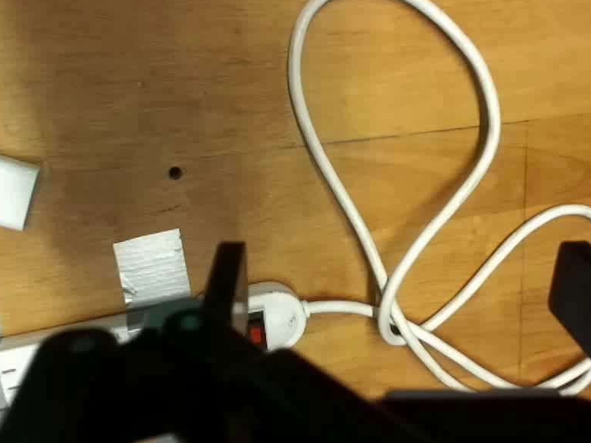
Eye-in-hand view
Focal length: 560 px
the point at (522, 175) observed depth	466 mm
the point at (91, 284) / the point at (458, 432) distance	360 mm
camera proximity the point at (302, 94) vs the point at (377, 412)	the point at (377, 412)
viewer distance to the point at (91, 284)	401 mm
the point at (230, 60) distance from viewpoint	390 mm
estimated depth of the point at (319, 1)	390 mm
range to the point at (458, 432)	83 mm
